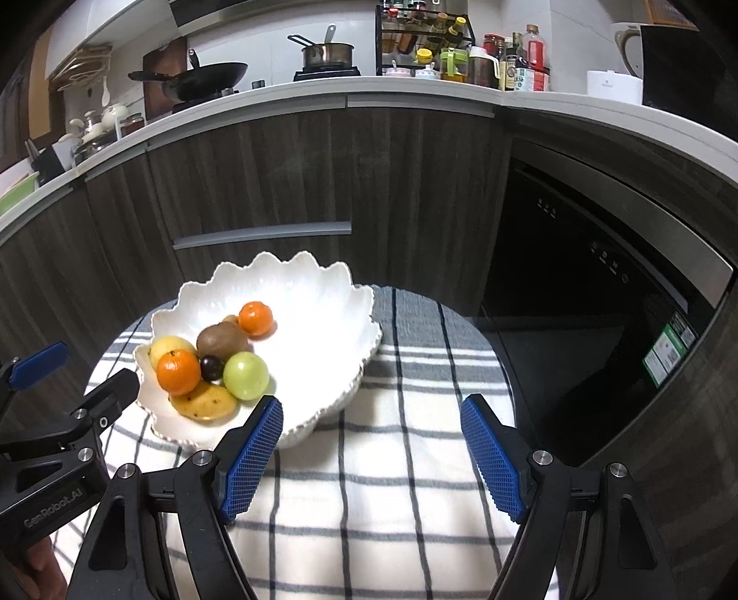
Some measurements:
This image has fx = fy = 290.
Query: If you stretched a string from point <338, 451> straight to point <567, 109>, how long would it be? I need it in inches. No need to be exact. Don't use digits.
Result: Twenty-three inches.
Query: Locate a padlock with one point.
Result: No padlock visible.
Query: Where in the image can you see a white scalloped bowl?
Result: <319, 334>
